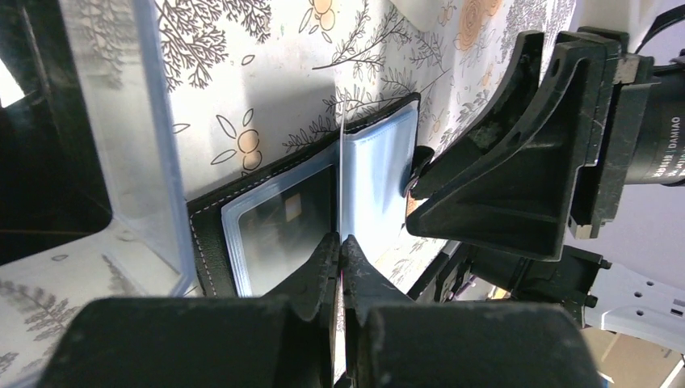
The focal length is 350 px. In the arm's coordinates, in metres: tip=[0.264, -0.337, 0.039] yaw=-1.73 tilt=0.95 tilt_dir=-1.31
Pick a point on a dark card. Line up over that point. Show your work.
Dark card: pixel (283, 218)
Where the gripper would land: (301, 222)
Gap right in the image ≈ -0.011 m
Gap up in the image ≈ 0.008 m
Image right, in the arm's axes = (cos(yaw), sin(yaw)) = (cos(-1.73), sin(-1.73)) = (-0.159, -0.987)
Image up, in the arm's axes = (-sin(yaw), cos(yaw)) = (0.987, -0.159)
Move = gap right * image right + gap up * image up = -0.011 * (-0.159, -0.987) + 0.008 * (0.987, -0.159) = (0.010, 0.010) m
Target = tip + move = (0.264, -0.337) + (0.010, 0.010) = (0.274, -0.327) m
Distance to move = sqrt(0.010^2 + 0.010^2) = 0.014 m
Lined up to begin with (within 0.02 m)? 0.014 < 0.02, so yes
